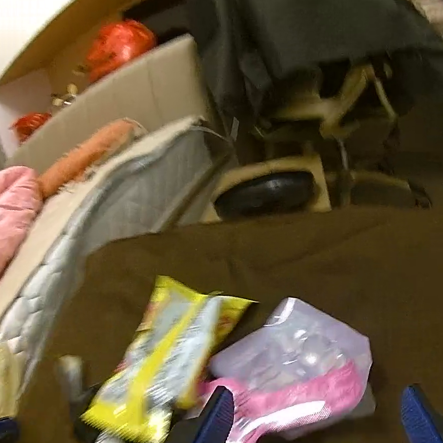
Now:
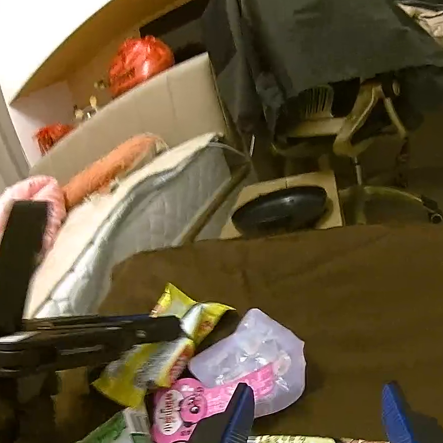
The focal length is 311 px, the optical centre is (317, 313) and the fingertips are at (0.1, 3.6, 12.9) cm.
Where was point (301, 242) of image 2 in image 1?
[294, 226]
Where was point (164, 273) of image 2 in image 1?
[144, 262]
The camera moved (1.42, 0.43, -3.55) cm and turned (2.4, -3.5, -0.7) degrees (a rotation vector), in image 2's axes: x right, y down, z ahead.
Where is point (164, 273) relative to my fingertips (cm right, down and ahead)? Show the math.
In image 1: (144, 262)
Lens distortion: too large to triangulate
Estimated depth ≈ 31.0 cm
Right of the camera ≈ -16.7 cm
Down from the camera ≈ -4.4 cm
Offset = (right, down, depth) − fingertips = (-16.7, -4.4, 31.0) − (0.1, 3.6, 12.9) = (-16.8, -8.0, 18.1) cm
Would the fingertips close on that exact spot? no
